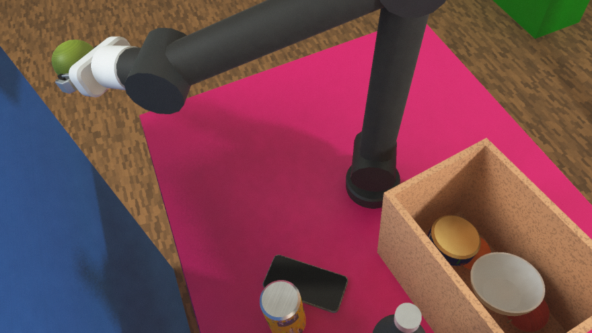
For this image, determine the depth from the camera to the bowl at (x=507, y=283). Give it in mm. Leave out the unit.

800

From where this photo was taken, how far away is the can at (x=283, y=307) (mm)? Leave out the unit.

752

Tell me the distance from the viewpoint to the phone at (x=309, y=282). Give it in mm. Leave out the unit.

890

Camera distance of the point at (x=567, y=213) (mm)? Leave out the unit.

929

